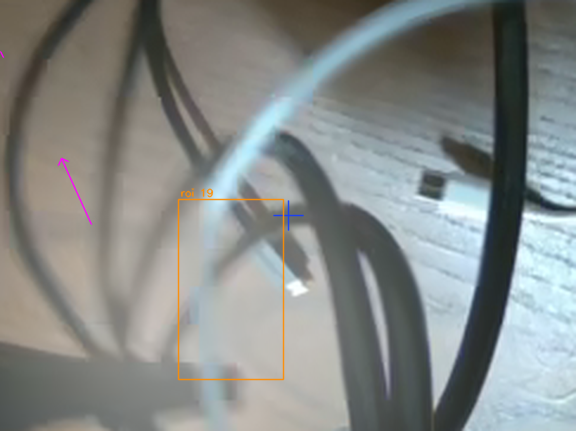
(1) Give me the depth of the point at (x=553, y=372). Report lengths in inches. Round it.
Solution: 9 inches
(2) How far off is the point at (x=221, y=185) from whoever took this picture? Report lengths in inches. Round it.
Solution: 9 inches
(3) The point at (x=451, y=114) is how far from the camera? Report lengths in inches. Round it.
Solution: 8 inches
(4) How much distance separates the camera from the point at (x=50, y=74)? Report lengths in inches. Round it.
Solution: 10 inches
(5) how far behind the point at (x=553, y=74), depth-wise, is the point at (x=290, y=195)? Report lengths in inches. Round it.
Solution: 2 inches
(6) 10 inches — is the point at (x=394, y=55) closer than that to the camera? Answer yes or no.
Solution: yes
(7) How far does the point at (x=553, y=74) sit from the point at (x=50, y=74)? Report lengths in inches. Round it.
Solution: 6 inches
